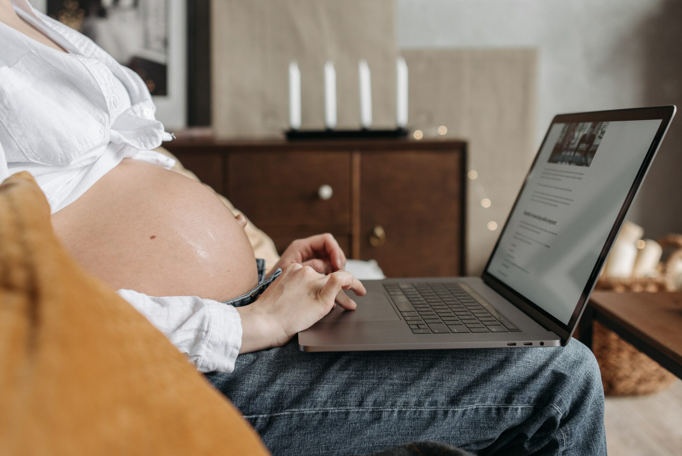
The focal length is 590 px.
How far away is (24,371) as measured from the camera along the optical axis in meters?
0.26

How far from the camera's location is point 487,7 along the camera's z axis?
236cm

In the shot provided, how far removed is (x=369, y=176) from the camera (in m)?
1.85

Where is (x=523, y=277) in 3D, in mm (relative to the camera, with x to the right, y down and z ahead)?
(248, 66, 816)

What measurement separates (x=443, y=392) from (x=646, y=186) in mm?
2230

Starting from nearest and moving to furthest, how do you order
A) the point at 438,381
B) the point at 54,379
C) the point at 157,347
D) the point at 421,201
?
1. the point at 54,379
2. the point at 157,347
3. the point at 438,381
4. the point at 421,201

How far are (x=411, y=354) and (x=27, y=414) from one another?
0.49 metres

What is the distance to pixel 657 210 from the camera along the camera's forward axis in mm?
2543

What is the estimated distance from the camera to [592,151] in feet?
2.52

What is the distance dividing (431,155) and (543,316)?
1.17 m

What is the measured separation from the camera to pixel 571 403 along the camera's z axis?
2.17 ft

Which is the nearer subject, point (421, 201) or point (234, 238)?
point (234, 238)

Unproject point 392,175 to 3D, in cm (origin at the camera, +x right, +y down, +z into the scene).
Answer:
(16, -16, 185)

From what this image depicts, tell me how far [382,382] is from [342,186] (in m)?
1.22

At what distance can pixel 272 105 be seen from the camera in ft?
6.85

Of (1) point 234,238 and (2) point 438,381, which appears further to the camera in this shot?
(1) point 234,238

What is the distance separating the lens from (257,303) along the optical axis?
28.0 inches

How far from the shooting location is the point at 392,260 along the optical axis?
1.90m

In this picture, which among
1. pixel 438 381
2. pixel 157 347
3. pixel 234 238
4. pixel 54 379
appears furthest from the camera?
pixel 234 238

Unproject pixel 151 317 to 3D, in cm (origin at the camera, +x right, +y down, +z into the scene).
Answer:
(-20, 9, 61)

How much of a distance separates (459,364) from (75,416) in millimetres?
488

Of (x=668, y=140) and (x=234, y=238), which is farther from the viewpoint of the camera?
(x=668, y=140)

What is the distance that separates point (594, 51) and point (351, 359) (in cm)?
218
